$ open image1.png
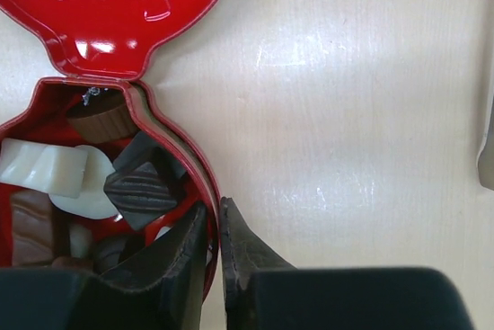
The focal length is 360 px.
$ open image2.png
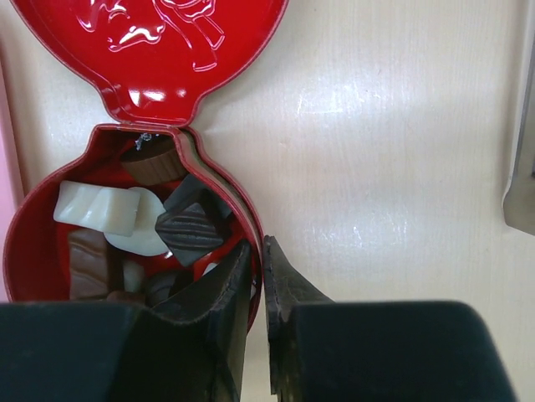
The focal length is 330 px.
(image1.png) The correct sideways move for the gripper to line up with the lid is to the left.
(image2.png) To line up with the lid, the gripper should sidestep left.
